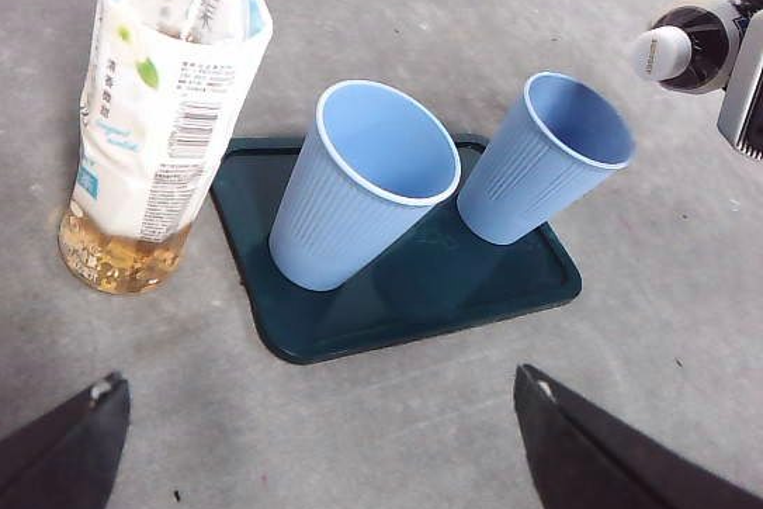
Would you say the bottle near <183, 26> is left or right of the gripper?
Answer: Pretty sure it's left.
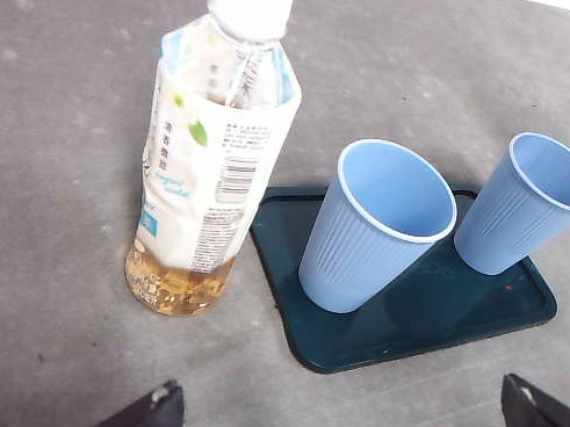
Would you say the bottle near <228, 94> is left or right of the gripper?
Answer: Pretty sure it's left.
